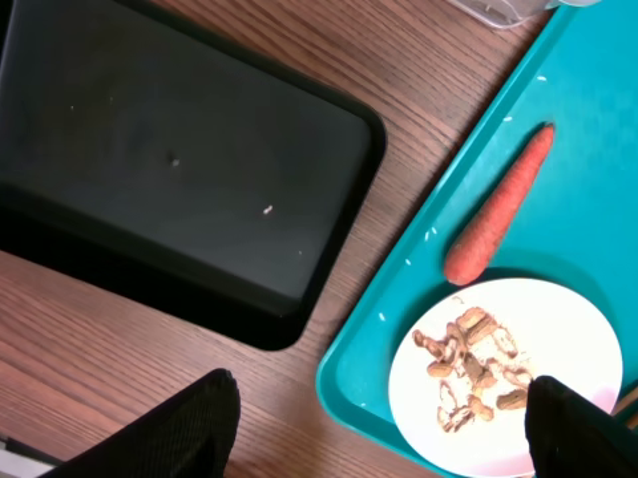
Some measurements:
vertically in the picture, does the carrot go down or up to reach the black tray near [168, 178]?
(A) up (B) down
(A) up
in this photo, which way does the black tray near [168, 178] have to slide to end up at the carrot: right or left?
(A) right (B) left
(A) right
